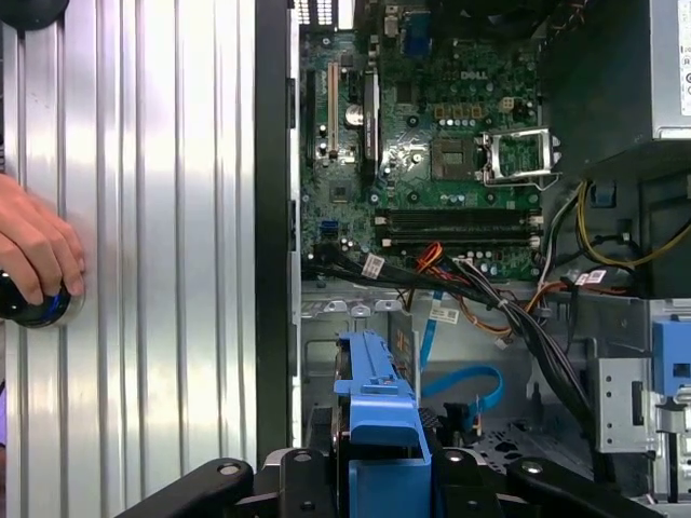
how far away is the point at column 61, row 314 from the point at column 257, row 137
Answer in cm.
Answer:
30 cm
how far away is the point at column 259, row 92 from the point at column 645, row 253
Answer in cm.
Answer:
40 cm
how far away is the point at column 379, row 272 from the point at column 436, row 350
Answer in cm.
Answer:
14 cm
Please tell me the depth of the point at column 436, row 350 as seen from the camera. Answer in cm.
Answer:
Roughly 43 cm.
